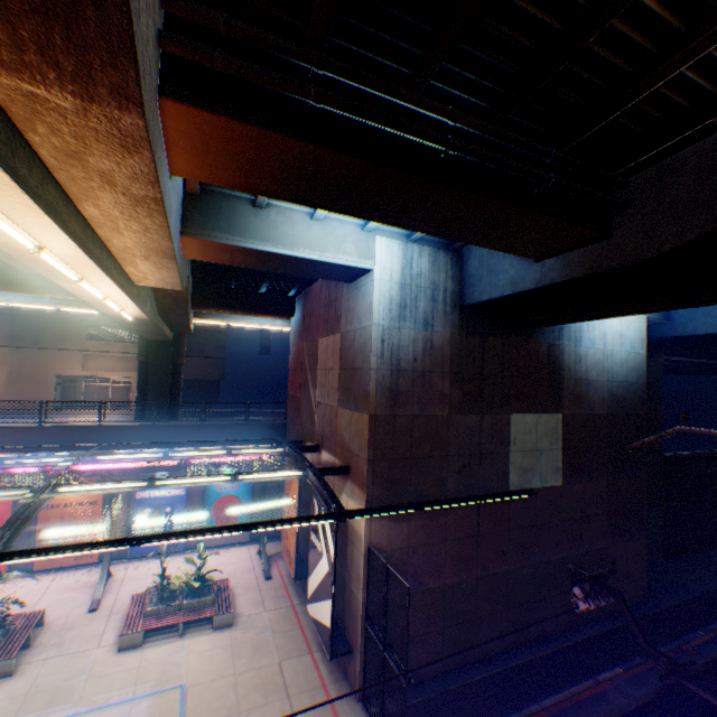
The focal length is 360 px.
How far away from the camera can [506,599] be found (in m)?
13.9

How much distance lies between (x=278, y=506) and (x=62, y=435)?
12085mm

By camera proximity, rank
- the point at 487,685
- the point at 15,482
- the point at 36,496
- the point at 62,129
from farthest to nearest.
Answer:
the point at 15,482 → the point at 487,685 → the point at 36,496 → the point at 62,129

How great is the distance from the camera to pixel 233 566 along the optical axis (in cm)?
1892

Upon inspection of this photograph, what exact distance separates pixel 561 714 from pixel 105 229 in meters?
18.4

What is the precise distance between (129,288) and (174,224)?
172 inches

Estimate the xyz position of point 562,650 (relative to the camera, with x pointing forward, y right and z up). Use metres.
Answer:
(13.91, 7.94, -11.33)

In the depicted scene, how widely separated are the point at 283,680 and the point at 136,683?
475 centimetres

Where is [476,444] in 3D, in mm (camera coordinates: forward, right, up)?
(13578, 4477, -3246)

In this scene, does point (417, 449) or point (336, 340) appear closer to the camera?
point (417, 449)

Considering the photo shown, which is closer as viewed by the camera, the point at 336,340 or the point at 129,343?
the point at 336,340

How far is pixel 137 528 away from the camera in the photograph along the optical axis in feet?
62.8

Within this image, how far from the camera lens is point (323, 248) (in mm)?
11406

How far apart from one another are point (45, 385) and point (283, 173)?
40233mm

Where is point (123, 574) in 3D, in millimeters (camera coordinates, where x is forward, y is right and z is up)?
(17797, -11651, -10706)

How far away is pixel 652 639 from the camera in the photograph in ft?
48.4

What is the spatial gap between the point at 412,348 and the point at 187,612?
13.7 metres

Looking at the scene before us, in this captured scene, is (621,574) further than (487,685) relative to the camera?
Yes

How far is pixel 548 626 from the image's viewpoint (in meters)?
14.8

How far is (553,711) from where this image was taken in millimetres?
11289

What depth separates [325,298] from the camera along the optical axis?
16859 mm

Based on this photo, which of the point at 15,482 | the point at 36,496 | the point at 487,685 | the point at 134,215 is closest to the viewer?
the point at 134,215

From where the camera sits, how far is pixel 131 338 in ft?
122
